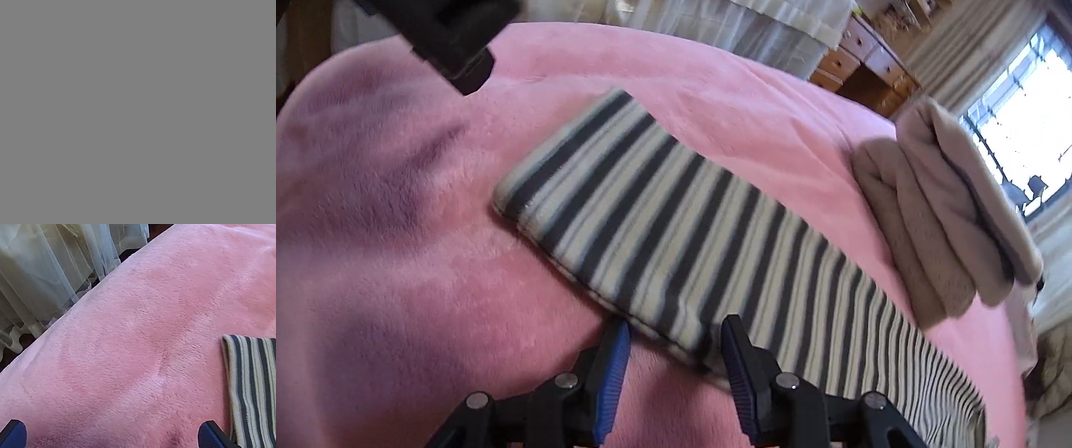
Query: Relative to the camera, is the spot at pixel (60, 297) nearer than the spot at pixel (244, 318)?
[A] No [B] Yes
Result: [A] No
Query: Is the distance from the camera to the spot at pixel (216, 301) smaller than the distance from the camera to the spot at pixel (83, 399)?
[A] Yes [B] No
Result: [B] No
Query: between the spot at pixel (230, 316) and the spot at pixel (30, 295) which is further from camera
[A] the spot at pixel (30, 295) [B] the spot at pixel (230, 316)
Result: [A] the spot at pixel (30, 295)
